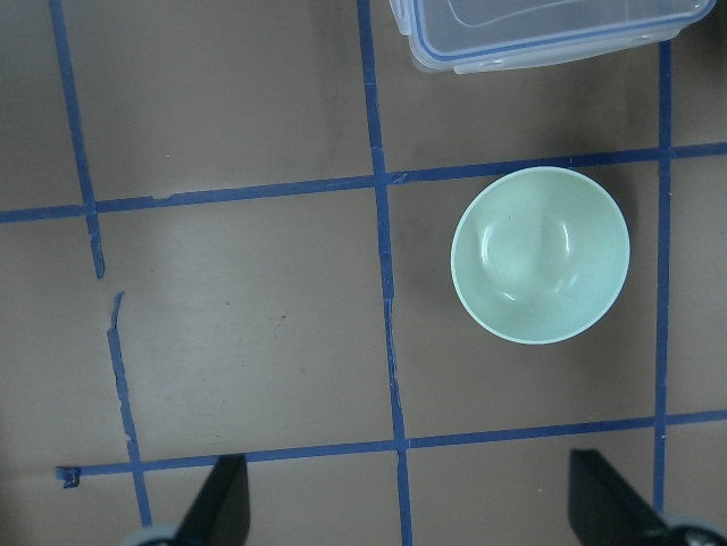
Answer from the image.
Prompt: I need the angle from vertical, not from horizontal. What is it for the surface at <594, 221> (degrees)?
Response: 26

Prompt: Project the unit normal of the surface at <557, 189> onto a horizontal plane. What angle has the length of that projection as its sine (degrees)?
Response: 63

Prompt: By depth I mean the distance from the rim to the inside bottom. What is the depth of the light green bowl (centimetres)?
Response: 5

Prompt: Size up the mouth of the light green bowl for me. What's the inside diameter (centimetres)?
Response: 13

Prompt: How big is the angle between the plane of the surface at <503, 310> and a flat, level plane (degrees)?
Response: 63

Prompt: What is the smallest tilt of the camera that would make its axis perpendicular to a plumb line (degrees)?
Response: 79

